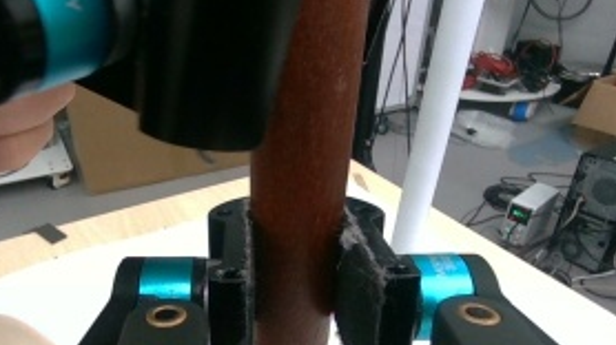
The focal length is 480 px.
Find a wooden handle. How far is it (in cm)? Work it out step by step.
Pixel: (302, 155)
Edges: (252, 154), (347, 166)
Size in pixels = √((347 − 252)² + (166 − 154)²) = 96 px
Physical size ≈ 1.7 cm
Distance = focal length × physical size / size in pixels = 480 × 1.7 / 96 = 8.5 cm
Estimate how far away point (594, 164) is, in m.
1.386
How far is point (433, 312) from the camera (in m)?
0.078
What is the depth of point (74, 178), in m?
2.026
